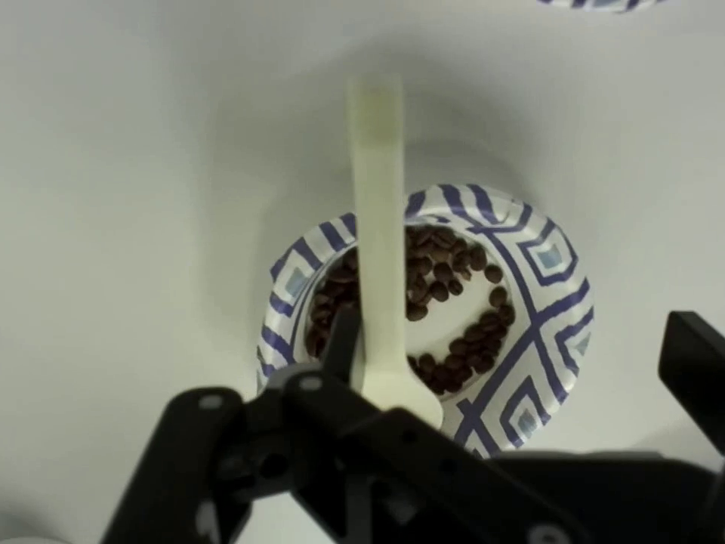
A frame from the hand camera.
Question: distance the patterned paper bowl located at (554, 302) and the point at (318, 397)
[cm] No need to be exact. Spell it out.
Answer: sixteen centimetres

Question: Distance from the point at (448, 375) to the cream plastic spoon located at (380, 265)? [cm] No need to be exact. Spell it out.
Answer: fourteen centimetres

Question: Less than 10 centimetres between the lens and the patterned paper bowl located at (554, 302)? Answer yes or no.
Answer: no

